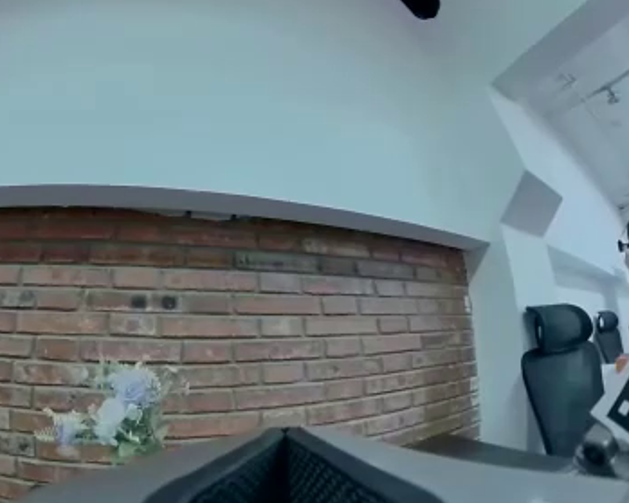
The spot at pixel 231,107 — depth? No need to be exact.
67 cm
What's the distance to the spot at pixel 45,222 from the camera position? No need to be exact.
50 cm
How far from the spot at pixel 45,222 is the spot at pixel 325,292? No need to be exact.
78 cm
